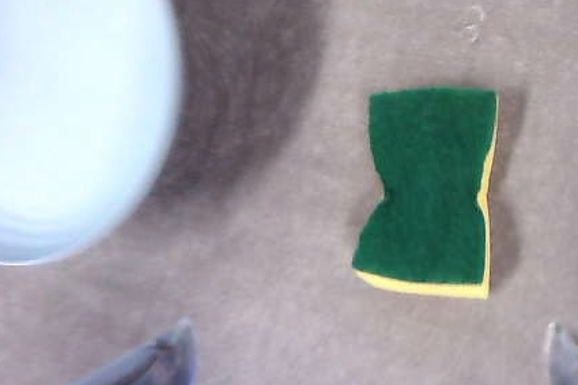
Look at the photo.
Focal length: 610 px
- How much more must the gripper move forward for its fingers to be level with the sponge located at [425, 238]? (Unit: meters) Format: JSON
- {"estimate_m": 0.155}
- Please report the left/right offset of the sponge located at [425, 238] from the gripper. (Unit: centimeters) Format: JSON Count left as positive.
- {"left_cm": -2.5}
